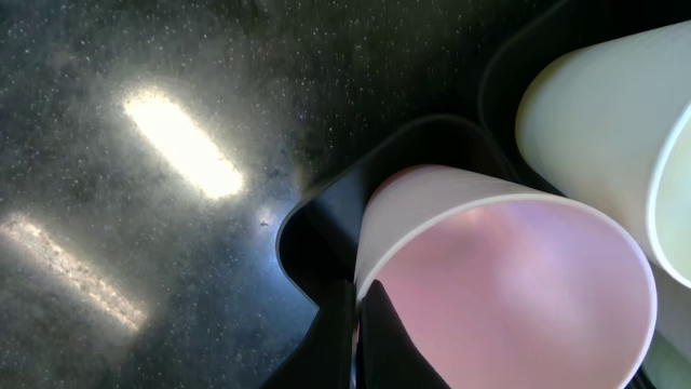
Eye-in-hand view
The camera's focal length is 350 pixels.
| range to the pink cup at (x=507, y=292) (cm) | 16.0 |
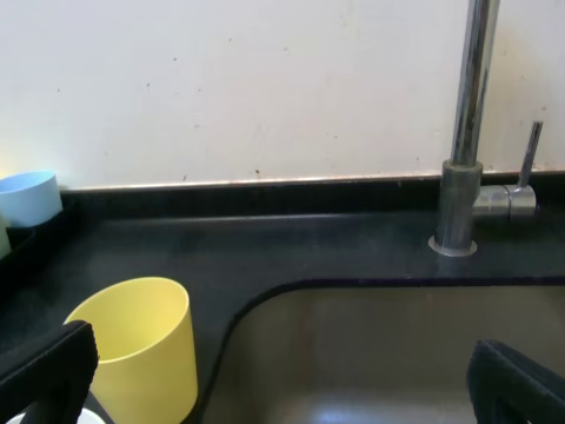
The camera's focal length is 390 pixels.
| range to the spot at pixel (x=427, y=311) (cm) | 36.7 |
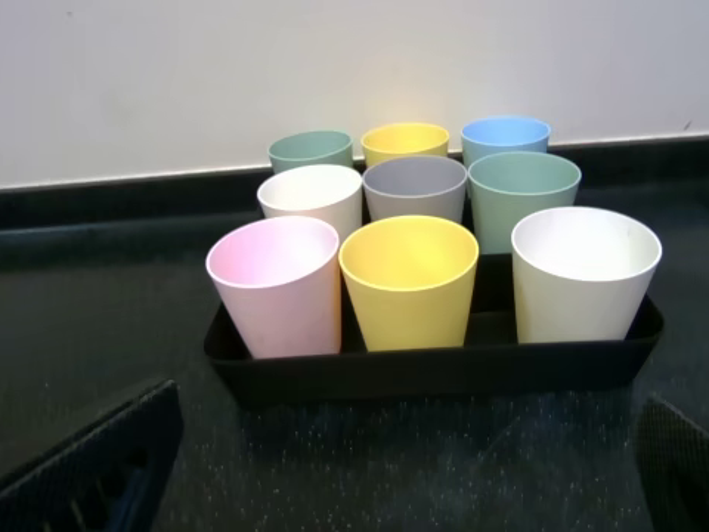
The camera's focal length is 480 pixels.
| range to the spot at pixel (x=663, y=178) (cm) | 54.3 |
